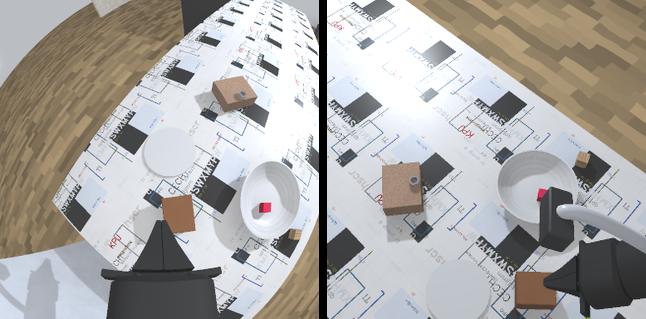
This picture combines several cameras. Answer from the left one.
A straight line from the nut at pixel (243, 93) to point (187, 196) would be 228 millimeters long.
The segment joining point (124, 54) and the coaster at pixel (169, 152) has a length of 1471 millimeters.
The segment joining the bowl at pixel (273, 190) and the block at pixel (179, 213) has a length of 189 millimeters.
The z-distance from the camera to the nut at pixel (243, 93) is 262 millimeters.
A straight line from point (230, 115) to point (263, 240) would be 253 millimeters long.
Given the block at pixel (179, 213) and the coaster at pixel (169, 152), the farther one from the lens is the coaster.
